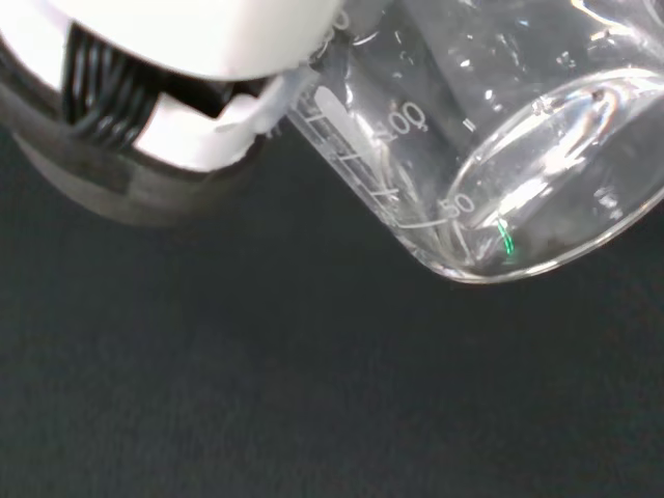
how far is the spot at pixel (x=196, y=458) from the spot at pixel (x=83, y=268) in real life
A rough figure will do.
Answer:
4 in
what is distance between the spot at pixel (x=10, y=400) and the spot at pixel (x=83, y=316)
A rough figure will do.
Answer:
2 in
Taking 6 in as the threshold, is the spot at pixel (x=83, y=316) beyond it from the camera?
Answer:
yes
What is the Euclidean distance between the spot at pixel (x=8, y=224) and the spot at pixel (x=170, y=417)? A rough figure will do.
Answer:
4 in
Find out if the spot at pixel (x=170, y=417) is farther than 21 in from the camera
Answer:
no
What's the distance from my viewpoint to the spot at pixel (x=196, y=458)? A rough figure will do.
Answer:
10 in
